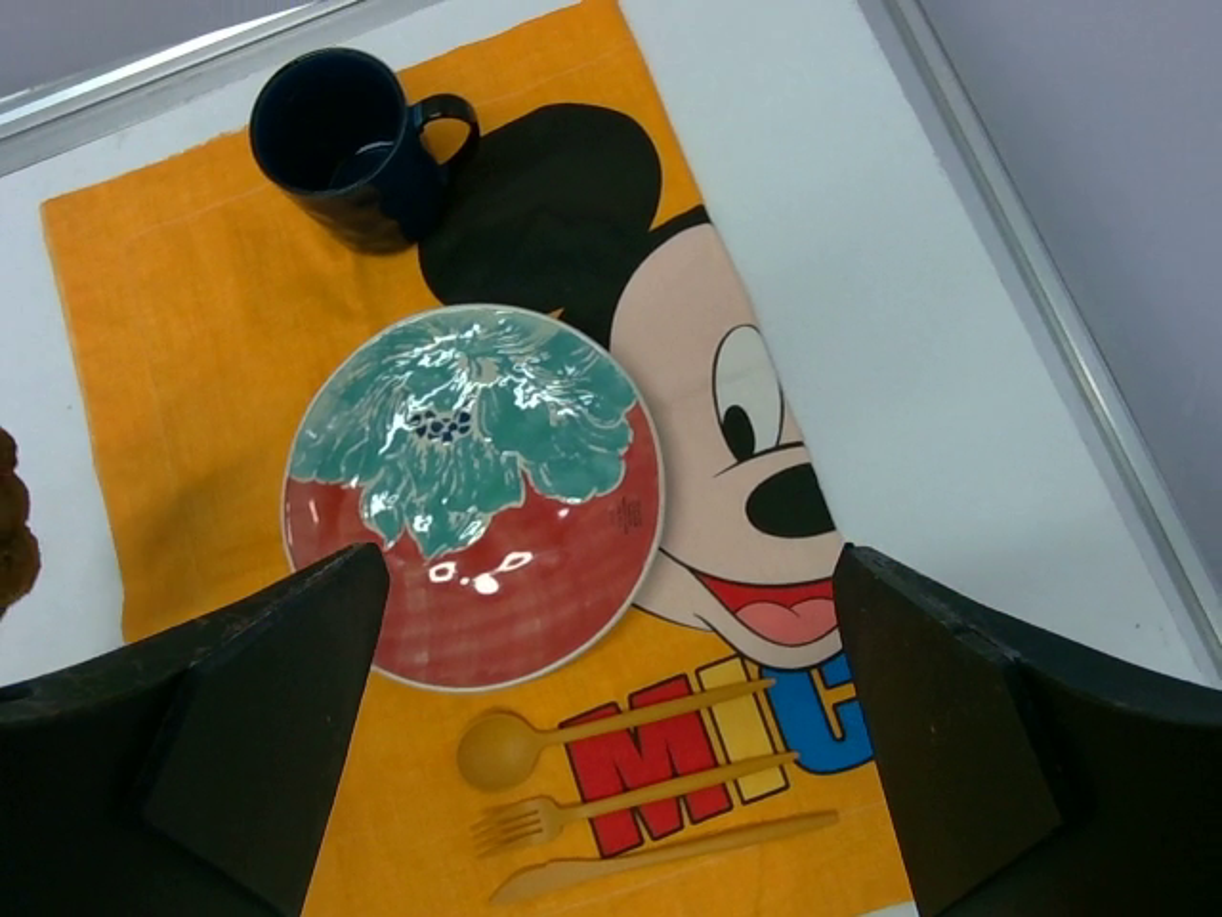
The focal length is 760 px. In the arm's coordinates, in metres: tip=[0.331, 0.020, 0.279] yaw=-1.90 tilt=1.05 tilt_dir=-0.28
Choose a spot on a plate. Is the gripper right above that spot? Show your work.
Plate: pixel (478, 575)
Going straight down, the gripper lands at: (657, 586)
Offset right in the image ~ -0.100 m
Offset up in the image ~ 0.006 m
Image right, in the arm's axes = (cos(yaw), sin(yaw)) = (cos(-1.90), sin(-1.90)) = (-0.323, -0.946)
Image up, in the arm's axes = (-sin(yaw), cos(yaw)) = (0.946, -0.323)
Move = offset right * image right + offset up * image up = -0.100 * (-0.323, -0.946) + 0.006 * (0.946, -0.323) = (0.038, 0.093) m
Target = tip + move = (0.331, 0.020) + (0.038, 0.093) = (0.369, 0.113) m
Length of the move = sqrt(0.038**2 + 0.093**2) = 0.100 m
Lined up (within 0.02 m)? 0.100 >= 0.02, so no
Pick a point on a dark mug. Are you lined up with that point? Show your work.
Dark mug: pixel (354, 144)
Going straight down, the gripper lands at: (657, 586)
Offset right in the image ~ -0.187 m
Offset up in the image ~ 0.278 m
Image right, in the arm's axes = (cos(yaw), sin(yaw)) = (cos(-1.90), sin(-1.90)) = (-0.323, -0.946)
Image up, in the arm's axes = (-sin(yaw), cos(yaw)) = (0.946, -0.323)
Move = offset right * image right + offset up * image up = -0.187 * (-0.323, -0.946) + 0.278 * (0.946, -0.323) = (0.323, 0.087) m
Target = tip + move = (0.331, 0.020) + (0.323, 0.087) = (0.654, 0.107) m
Length of the move = sqrt(0.323**2 + 0.087**2) = 0.335 m
Lined up (within 0.02 m)? 0.335 >= 0.02, so no
